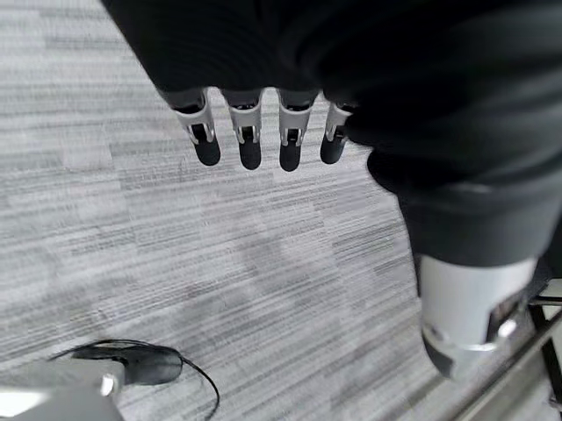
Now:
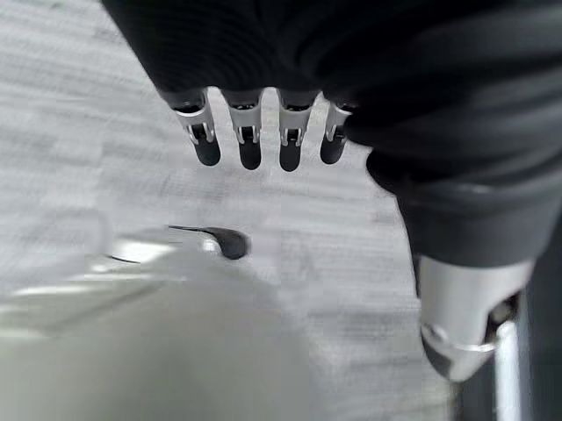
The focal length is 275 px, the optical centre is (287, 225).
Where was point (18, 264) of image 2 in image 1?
[80, 294]
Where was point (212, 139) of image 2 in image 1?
on the gripper
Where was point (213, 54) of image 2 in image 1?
on the gripper
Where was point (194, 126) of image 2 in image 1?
on the gripper
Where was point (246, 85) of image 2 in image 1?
on the gripper
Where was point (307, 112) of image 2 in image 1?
on the gripper
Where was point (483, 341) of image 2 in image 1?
on the gripper
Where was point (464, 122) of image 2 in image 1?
on the gripper
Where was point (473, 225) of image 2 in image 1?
on the gripper
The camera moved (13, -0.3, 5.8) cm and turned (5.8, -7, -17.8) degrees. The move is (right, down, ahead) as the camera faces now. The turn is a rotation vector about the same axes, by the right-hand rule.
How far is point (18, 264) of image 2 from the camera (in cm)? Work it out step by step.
Same point in image 1: (80, 294)
Lens distortion: small
With the camera's turn undone = (80, 294) rotated by (-5.8, 7, 17.8) degrees = (111, 259)
Parallax in x = 111 - 18 = 93 px
Pixels from centre = 111 - 287 = -176 px
Depth = (focal length * move right - pixels from centre * move ahead) / parallax = (275 * 13 - (-176) * 5.8) / 93 = (3575 - (-1020.8)) / 93 = 4595.8 / 93 = 49.4 cm
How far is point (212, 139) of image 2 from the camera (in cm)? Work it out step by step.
Same point in image 1: it moves with the camera, so can't triangulate
Estimated depth ≈ 16.4 cm
